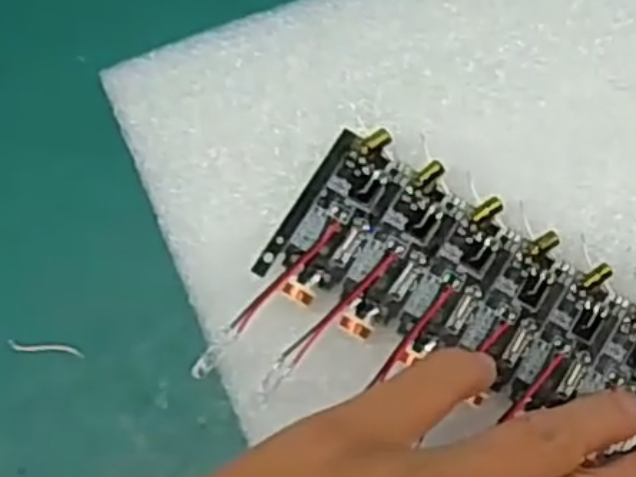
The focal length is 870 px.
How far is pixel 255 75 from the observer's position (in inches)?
9.35

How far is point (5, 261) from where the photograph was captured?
0.252 meters

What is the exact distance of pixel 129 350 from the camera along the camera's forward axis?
0.244 metres

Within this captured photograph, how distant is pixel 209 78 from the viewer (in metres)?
0.240

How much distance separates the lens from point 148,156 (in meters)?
0.240

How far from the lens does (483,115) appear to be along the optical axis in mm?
225

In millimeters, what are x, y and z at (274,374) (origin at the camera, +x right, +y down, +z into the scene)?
(-9, 32, 211)

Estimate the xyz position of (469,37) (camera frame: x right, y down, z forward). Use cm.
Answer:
(4.0, -5.1, 22.9)

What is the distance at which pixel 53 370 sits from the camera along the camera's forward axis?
9.65 inches

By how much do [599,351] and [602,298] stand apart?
0.044 feet

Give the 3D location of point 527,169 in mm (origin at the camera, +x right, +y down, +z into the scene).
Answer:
(53, -18, 219)

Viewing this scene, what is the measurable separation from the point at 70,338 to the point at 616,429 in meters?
0.140

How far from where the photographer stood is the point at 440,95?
22.8 centimetres

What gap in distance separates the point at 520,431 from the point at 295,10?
0.416ft

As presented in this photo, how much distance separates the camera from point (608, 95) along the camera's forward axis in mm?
220
